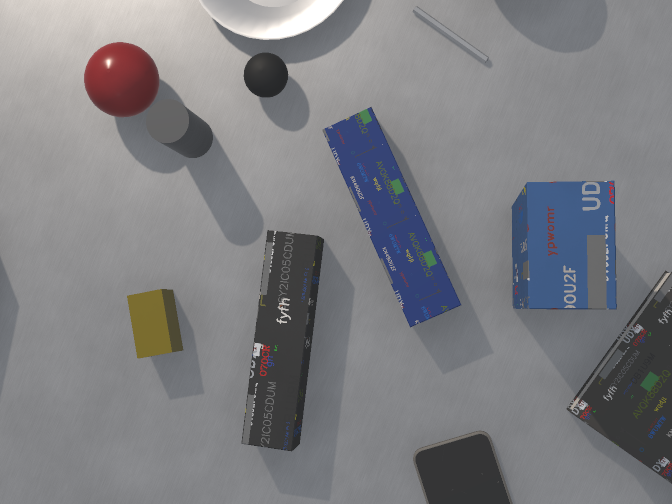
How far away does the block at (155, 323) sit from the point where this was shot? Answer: 79.3 centimeters
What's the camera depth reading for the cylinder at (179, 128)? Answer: 75.5 centimeters
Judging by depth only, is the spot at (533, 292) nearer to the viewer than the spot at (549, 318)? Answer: Yes
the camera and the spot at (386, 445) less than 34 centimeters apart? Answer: No
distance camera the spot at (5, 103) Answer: 85.9 centimeters
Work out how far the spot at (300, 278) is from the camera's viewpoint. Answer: 77.2 centimeters
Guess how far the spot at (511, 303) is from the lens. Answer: 79.0 centimeters
